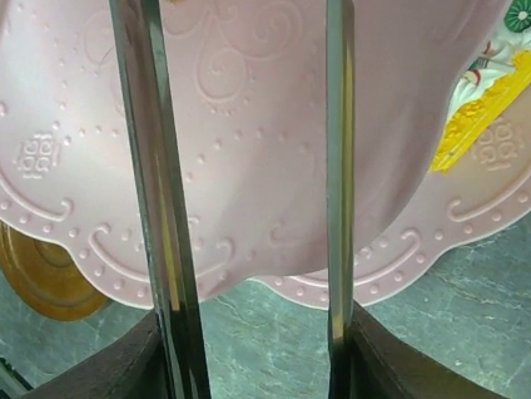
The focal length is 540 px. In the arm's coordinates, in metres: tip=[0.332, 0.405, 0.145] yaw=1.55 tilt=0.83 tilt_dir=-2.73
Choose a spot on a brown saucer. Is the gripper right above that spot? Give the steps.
Brown saucer: pixel (44, 277)
Going straight down, the gripper lands at: (363, 244)
Offset right in the image ≈ -0.211 m
Offset up in the image ≈ -0.035 m
Image right, in the arm's axes = (cos(yaw), sin(yaw)) = (cos(1.55), sin(1.55)) = (0.021, 1.000)
Image up, in the arm's axes = (-sin(yaw), cos(yaw)) = (-1.000, 0.021)
Move = offset right · image right + offset up · image up = -0.211 · (0.021, 1.000) + (-0.035) · (-1.000, 0.021) = (0.031, -0.212) m
Goal = tip + move = (0.332, 0.405) + (0.031, -0.212) = (0.363, 0.193) m
Distance to move = √(0.031² + (-0.212)²) = 0.214 m
Lined up (within 0.02 m)? 0.214 ≥ 0.02, so no
